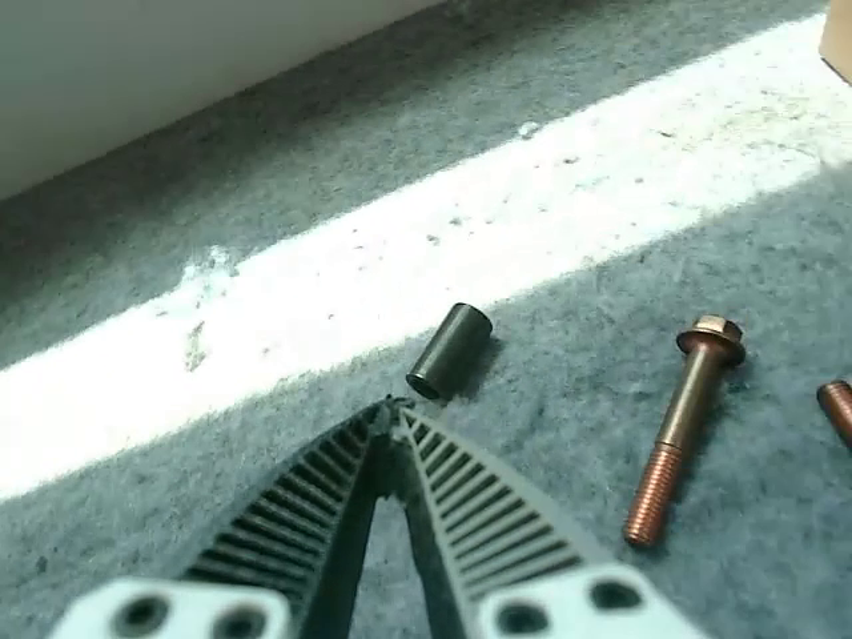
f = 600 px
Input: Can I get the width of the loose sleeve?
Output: 0.019 m.
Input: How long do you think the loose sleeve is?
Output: 0.037 m.
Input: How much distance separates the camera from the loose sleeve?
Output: 0.215 m.
